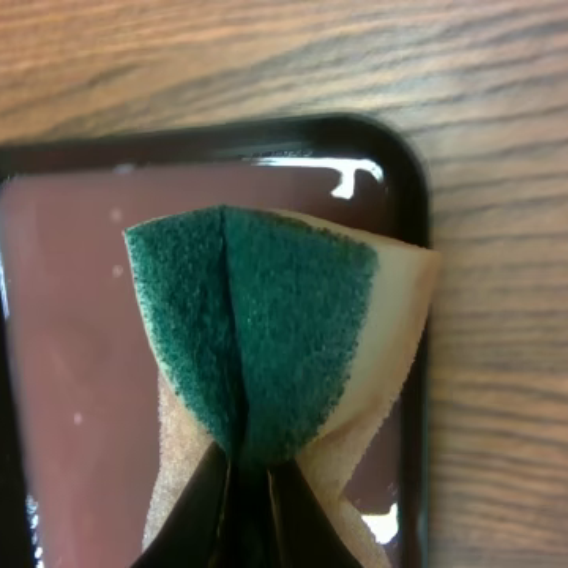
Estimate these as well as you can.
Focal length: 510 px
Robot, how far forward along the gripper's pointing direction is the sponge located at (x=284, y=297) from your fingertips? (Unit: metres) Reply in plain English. Along the gripper's pointing direction, the sponge located at (x=284, y=297) lies ahead of the fingertips by 0.008 metres.
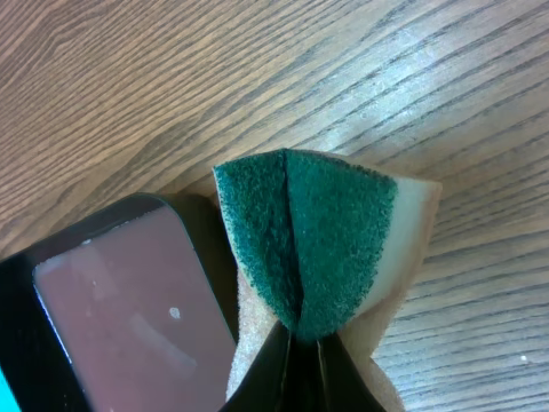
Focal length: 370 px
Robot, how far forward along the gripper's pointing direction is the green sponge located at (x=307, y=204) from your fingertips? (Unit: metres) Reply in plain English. Along the gripper's pointing direction, the green sponge located at (x=307, y=204) lies ahead of the fingertips by 0.006 metres.
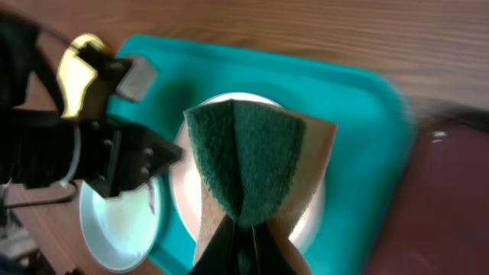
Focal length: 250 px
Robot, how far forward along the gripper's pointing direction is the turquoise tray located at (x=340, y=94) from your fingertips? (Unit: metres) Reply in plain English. Along the gripper's pointing direction, the turquoise tray located at (x=340, y=94) lies ahead of the fingertips by 0.157 metres.
